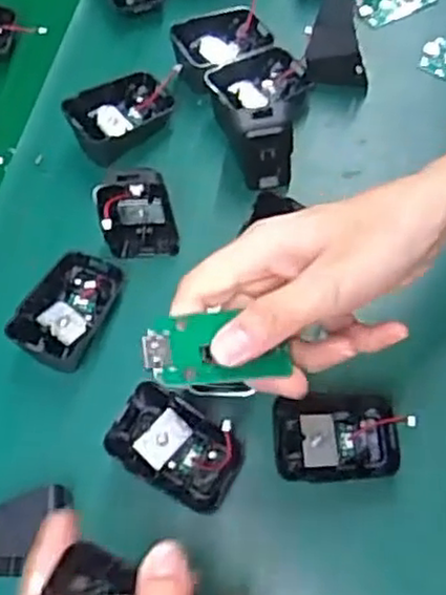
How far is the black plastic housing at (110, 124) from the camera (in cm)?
48.5
